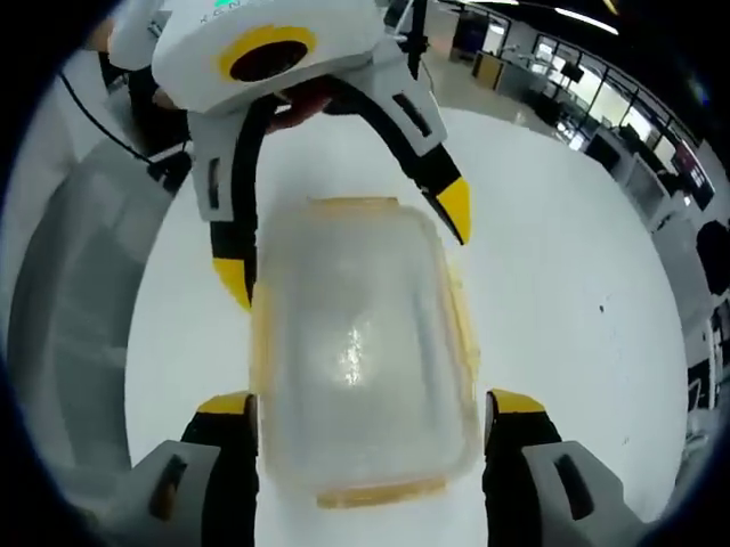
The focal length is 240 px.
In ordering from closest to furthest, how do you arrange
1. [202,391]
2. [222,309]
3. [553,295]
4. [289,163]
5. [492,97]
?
[202,391]
[222,309]
[553,295]
[289,163]
[492,97]

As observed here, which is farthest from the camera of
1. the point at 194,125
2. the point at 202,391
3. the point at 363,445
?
the point at 202,391

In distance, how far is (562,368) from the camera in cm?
18.2

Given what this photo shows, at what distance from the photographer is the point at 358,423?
0.434 ft

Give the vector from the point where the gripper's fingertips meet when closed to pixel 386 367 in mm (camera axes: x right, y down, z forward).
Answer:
(0, 2, 24)

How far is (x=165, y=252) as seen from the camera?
0.215 metres

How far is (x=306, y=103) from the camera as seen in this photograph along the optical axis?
0.335ft

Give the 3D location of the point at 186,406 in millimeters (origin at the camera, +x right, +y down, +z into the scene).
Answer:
(-161, 111, 147)

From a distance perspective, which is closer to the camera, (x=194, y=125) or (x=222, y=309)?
(x=194, y=125)

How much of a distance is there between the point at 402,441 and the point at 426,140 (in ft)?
0.553

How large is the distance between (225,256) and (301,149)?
25.6cm

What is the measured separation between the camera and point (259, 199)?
0.834ft

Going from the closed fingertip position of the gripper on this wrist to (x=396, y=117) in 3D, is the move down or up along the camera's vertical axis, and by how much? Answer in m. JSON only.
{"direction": "up", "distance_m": 0.129}

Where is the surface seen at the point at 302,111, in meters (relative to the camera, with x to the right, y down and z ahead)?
(-0.037, -0.095, 0.108)

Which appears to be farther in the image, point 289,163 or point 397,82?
point 289,163

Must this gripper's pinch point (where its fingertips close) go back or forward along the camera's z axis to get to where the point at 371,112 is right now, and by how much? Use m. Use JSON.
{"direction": "back", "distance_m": 0.035}

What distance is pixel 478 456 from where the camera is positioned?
13.8 centimetres

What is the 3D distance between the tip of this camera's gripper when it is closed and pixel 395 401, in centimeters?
2.5

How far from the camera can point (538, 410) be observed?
0.229 feet

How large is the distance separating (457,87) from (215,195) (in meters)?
4.044

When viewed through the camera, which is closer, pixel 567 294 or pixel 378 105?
pixel 378 105

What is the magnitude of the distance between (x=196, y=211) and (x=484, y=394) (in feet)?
1.230

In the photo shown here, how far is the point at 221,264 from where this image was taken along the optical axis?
0.400ft

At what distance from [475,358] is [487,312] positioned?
0.047 m

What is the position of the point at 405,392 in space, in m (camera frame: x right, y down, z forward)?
(0.023, 0.072, 0.142)

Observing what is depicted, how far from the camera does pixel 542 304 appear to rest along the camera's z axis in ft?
0.703

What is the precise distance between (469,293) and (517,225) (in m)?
0.138
